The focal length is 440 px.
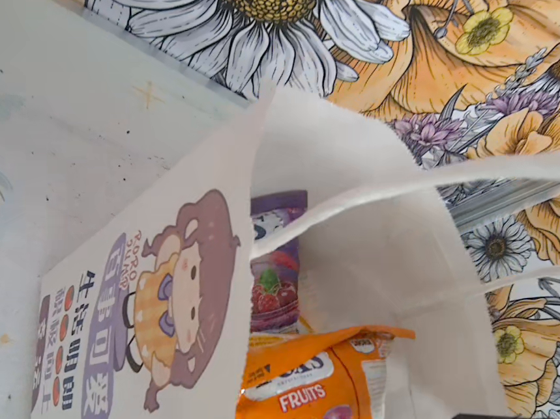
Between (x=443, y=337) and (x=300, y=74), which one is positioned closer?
(x=443, y=337)

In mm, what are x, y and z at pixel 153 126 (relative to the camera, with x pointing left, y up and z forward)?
(131, 79, 475)

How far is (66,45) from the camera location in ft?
1.471

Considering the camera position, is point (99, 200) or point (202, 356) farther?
point (99, 200)

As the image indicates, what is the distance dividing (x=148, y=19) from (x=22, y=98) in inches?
6.88

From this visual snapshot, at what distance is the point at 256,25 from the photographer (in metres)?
0.517

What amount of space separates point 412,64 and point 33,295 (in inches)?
18.72

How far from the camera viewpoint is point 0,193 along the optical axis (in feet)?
1.177

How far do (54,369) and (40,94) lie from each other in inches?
9.91

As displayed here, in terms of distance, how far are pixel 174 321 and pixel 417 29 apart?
0.465 m

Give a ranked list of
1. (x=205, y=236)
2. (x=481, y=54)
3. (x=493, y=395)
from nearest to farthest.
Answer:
1. (x=205, y=236)
2. (x=493, y=395)
3. (x=481, y=54)

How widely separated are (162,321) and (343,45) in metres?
0.443

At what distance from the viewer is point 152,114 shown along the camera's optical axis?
481 millimetres

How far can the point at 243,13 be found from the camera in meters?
0.505

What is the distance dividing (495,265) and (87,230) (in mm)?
701

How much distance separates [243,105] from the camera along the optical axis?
1.907 feet

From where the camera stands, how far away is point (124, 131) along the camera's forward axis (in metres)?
0.452

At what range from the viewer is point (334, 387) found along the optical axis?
6.62 inches

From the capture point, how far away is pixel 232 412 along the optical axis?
12.2 cm

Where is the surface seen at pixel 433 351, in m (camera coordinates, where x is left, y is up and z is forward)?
(-0.087, -0.075, 0.238)

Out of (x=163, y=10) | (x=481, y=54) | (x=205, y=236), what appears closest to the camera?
(x=205, y=236)

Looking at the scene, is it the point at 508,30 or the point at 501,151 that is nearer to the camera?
the point at 508,30

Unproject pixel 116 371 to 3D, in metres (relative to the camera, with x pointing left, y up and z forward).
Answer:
(0.074, -0.069, 0.199)
